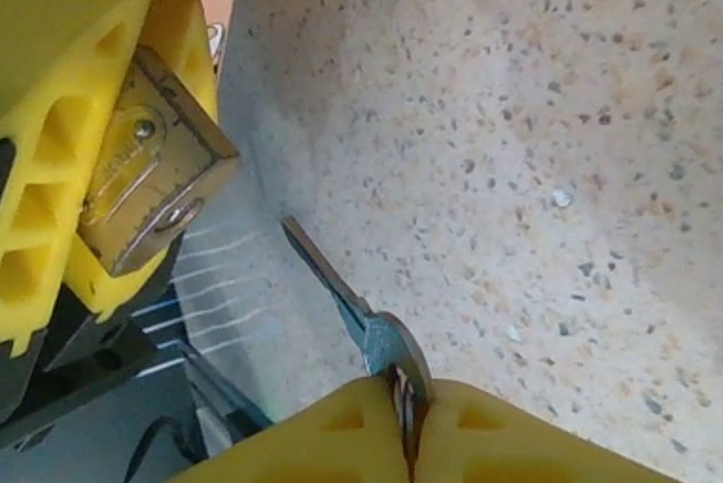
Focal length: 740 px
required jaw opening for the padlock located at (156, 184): 1.9 centimetres
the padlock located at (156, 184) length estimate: 3.2 centimetres
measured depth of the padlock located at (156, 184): 11.5 centimetres
